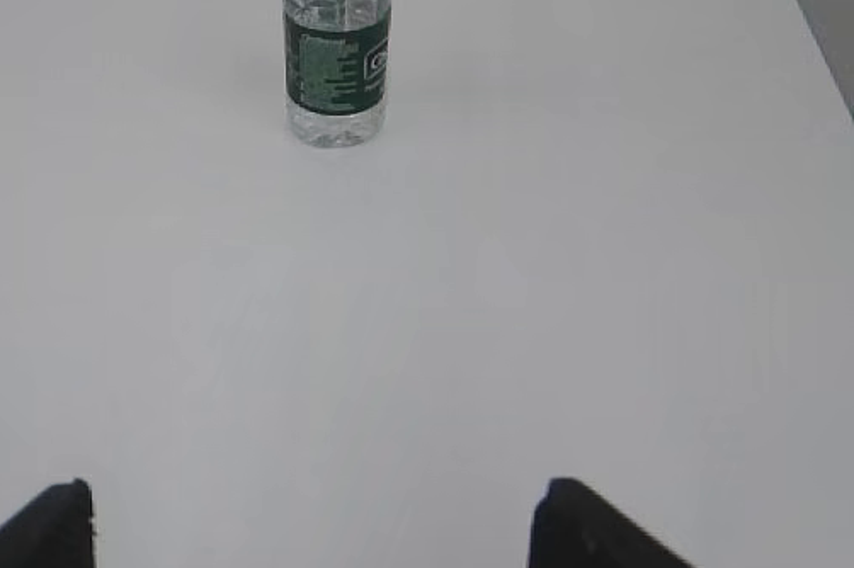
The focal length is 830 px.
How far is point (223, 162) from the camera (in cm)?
50.2
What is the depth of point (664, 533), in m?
0.35
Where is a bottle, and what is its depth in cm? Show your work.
Position in the image: (337, 2)
Endpoints: (286, 51), (387, 51)
Size in pixels = 387 − 286 = 101 px
Real size ≈ 5.6 cm
Distance = focal length × real size / size in pixels = 830 × 5.6 / 101 = 46.0 cm
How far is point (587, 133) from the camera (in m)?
0.52
